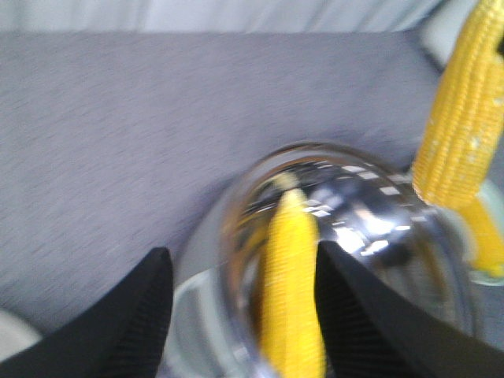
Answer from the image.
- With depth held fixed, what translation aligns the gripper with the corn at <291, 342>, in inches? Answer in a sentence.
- Lining the jaws up with the corn at <291, 342> requires a translation of 1.5 in right and 6.2 in down.
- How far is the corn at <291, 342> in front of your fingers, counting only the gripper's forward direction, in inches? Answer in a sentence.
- The approach-axis offset between the TCP and the corn at <291, 342> is 5.0 in.
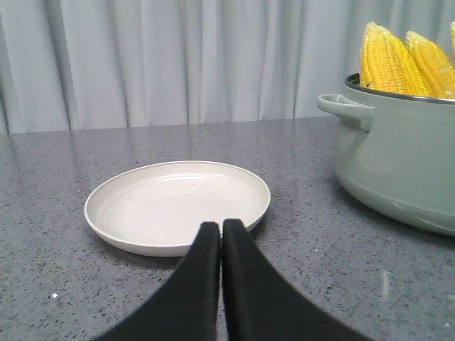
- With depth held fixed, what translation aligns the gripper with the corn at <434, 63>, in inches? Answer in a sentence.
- Lining the jaws up with the corn at <434, 63> requires a translation of 10.7 in right and 0.7 in up.
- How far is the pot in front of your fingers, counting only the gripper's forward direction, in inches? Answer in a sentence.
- The approach-axis offset between the TCP and the pot is 8.0 in.
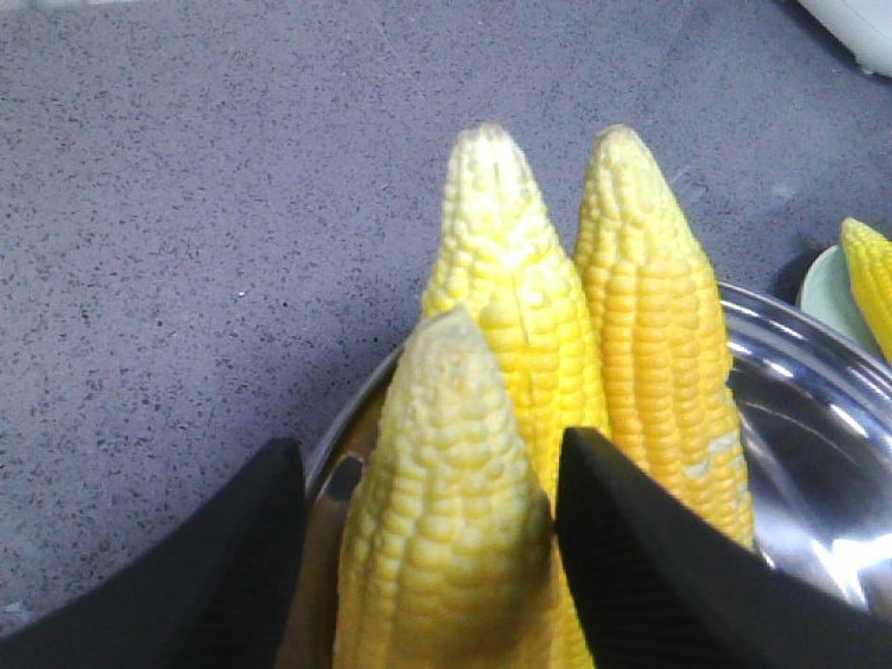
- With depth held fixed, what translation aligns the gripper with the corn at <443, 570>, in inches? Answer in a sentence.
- Lining the jaws up with the corn at <443, 570> requires a translation of 0.1 in right and 0.6 in down.
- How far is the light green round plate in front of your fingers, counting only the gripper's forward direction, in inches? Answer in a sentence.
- The approach-axis offset between the TCP and the light green round plate is 12.2 in.
